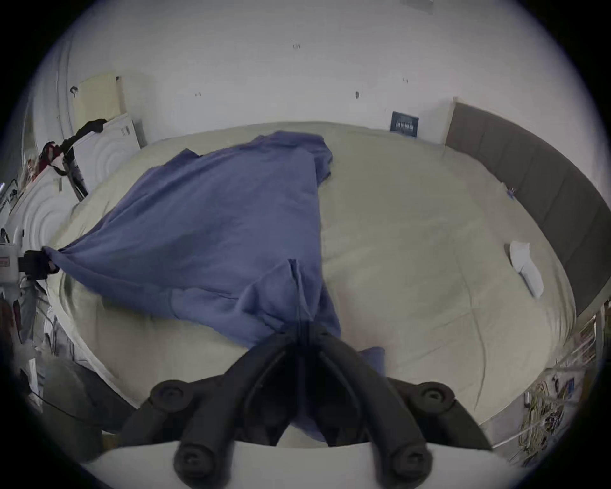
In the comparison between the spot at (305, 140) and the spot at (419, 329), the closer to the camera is the spot at (419, 329).
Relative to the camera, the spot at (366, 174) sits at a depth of 36 cm.
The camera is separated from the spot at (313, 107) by 83 cm.
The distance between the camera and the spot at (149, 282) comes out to 17 cm.
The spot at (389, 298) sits 18 cm from the camera.
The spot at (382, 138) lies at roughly 62 cm from the camera.
